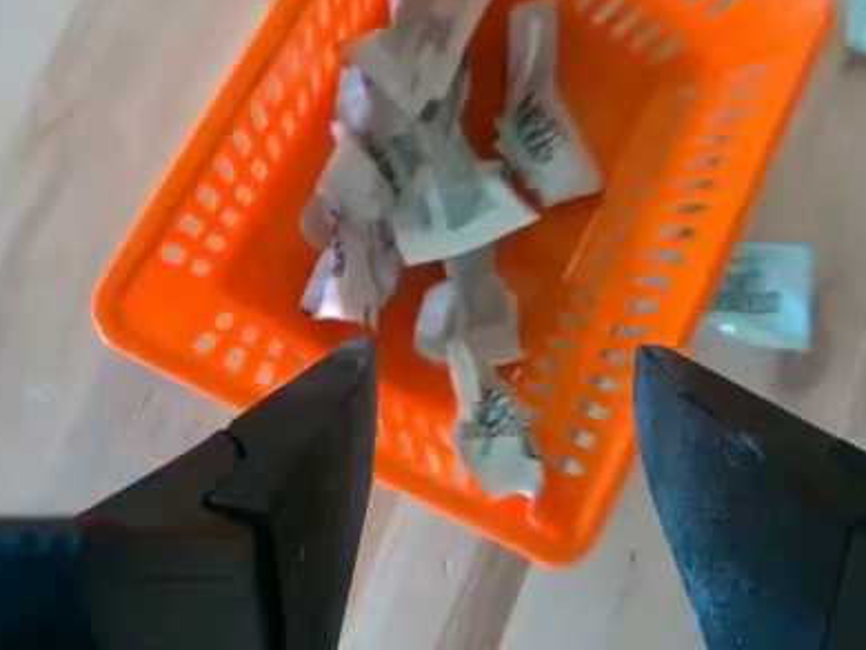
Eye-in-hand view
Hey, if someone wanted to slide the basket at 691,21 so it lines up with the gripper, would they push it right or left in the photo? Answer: Left
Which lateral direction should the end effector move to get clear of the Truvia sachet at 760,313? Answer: Left
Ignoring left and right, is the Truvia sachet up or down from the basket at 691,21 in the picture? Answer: Down
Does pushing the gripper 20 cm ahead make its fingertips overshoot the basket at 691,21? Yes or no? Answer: Yes
